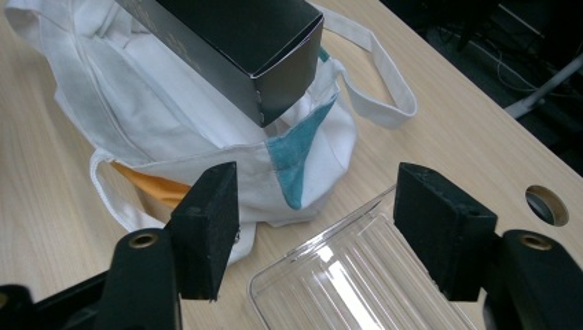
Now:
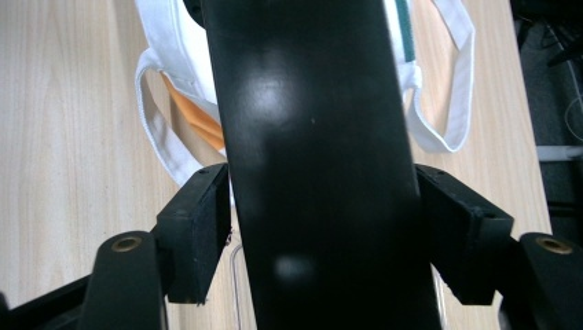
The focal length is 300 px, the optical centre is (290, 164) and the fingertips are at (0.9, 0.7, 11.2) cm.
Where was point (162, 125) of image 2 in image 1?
[135, 213]
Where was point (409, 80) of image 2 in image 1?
[333, 71]
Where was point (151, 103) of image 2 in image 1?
[118, 197]
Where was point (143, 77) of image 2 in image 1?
[98, 171]
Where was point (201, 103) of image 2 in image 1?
[160, 167]
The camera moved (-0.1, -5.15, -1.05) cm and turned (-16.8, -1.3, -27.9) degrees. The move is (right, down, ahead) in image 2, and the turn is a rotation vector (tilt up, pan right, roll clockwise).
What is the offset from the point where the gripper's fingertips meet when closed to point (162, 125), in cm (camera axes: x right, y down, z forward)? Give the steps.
Same point in image 1: (135, 213)
Lens distortion: small
Without the rotation = (135, 213) rotated by (16.8, 1.3, 27.9) degrees = (155, 49)
Disparity in y = 49 - 125 = -76 px
Pixels from centre = 49 - 164 = -115 px
Depth = (focal length * move down - pixels from centre * move ahead) / disparity = (300 * (-5.15) - (-115) * (-1.05)) / (-76) = (-1545 - 120.75) / (-76) = -1665.75 / (-76) = 21.9 cm
Right of the camera = (x - centre x) * depth / focal length = (162 - 290) * 21.9 / 300 = -9.3 cm
Down from the camera = (y - centre y) * depth / focal length = (125 - 164) * 21.9 / 300 = -2.8 cm
Offset = (right, down, depth) - fingertips = (-9.3, -2.8, 21.9) - (0.9, 0.7, 11.2) = (-10.2, -3.5, 10.7) cm
Between the fingers? no
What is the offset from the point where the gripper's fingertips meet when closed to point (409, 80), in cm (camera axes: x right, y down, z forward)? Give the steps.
Same point in image 1: (333, 71)
Lens distortion: small
Without the rotation = (333, 71) rotated by (16.8, 1.3, 27.9) degrees = (413, 4)
Disparity in y = 4 - 80 = -76 px
Pixels from centre = 4 - 164 = -160 px
Depth = (focal length * move down - pixels from centre * move ahead) / disparity = (300 * (-5.15) - (-160) * (-1.05)) / (-76) = (-1545 - 168) / (-76) = -1713 / (-76) = 22.5 cm
Right of the camera = (x - centre x) * depth / focal length = (409 - 290) * 22.5 / 300 = 8.9 cm
Down from the camera = (y - centre y) * depth / focal length = (80 - 164) * 22.5 / 300 = -6.3 cm
Offset = (right, down, depth) - fingertips = (8.9, -6.3, 22.5) - (0.9, 0.7, 11.2) = (8.0, -7.0, 11.3) cm
Between the fingers? no
